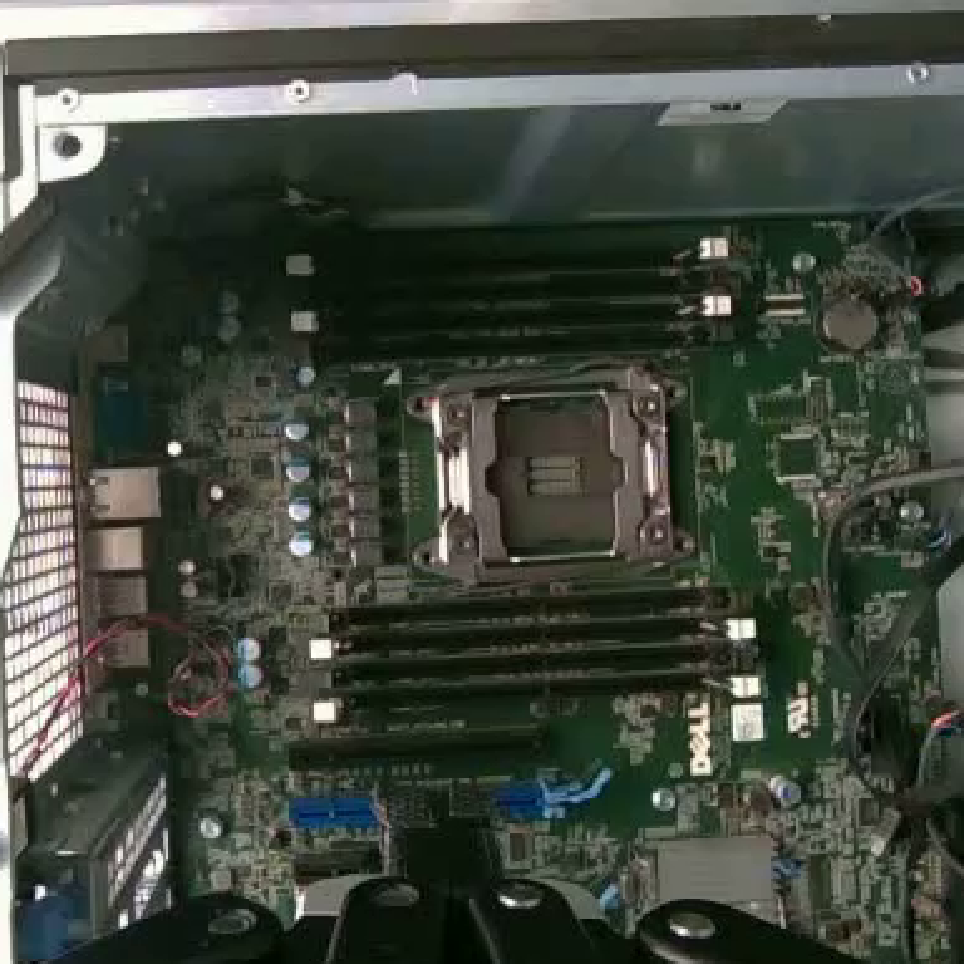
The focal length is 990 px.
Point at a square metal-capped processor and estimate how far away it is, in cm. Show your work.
Pixel: (553, 460)
Edges: (440, 481), (665, 466)
Apparent span = sqrt((665 - 440)**2 + (481 - 466)**2) = 225 px
Physical span ~ 8.2 cm
Distance from the camera = focal length * physical span / apparent span = 990 * 8.2 / 225 = 36.1 cm
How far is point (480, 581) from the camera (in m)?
0.36
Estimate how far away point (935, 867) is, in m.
0.36
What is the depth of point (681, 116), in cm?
26.0
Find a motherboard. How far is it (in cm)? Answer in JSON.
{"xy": [498, 488], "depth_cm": 36.0}
